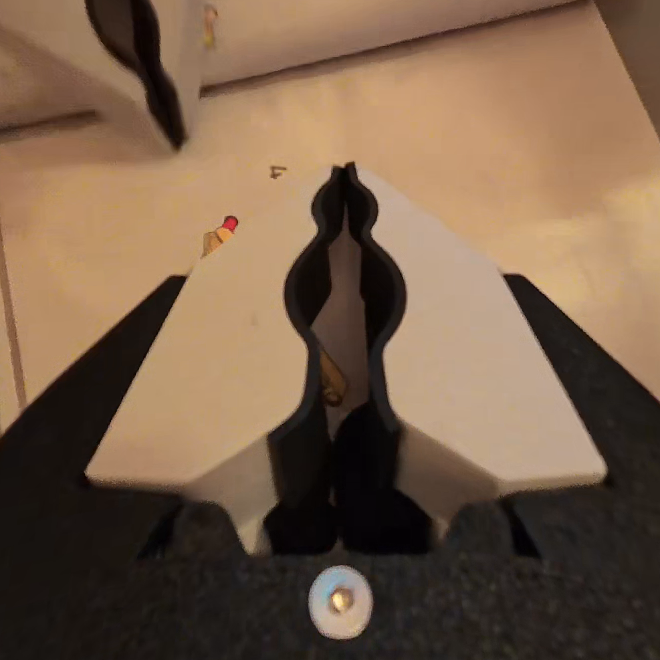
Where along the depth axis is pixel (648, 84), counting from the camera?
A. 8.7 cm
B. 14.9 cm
B. 14.9 cm
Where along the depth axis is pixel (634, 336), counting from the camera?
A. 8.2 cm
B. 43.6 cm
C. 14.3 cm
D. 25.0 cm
C. 14.3 cm
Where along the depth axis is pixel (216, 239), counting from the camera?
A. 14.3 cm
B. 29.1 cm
A. 14.3 cm
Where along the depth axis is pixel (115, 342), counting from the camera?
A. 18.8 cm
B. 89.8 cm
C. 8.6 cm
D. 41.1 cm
C. 8.6 cm
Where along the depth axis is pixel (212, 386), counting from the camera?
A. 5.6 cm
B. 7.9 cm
B. 7.9 cm
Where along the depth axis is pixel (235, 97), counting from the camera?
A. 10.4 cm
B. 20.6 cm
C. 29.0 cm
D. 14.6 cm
D. 14.6 cm
